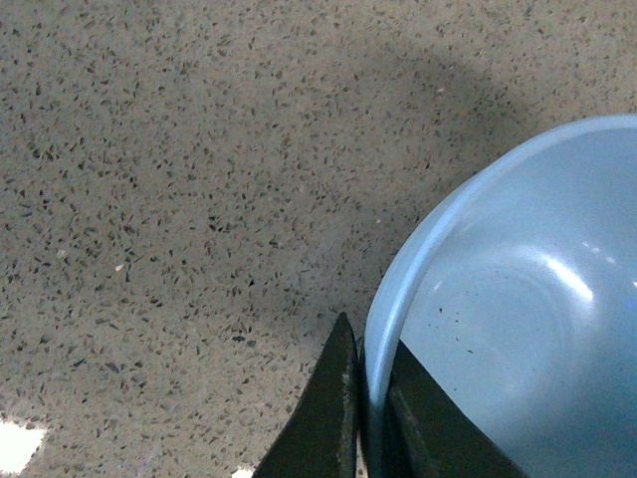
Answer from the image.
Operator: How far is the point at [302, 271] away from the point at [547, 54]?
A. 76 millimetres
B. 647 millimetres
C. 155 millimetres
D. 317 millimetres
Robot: C.
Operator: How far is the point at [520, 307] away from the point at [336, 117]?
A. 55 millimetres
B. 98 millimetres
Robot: B.
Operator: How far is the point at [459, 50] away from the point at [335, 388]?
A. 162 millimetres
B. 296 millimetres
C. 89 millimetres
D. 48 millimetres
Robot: A.
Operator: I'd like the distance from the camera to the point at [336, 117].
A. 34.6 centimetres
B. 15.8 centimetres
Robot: B.
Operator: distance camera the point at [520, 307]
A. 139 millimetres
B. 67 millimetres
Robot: A.
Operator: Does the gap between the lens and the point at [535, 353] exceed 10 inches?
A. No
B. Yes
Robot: A.
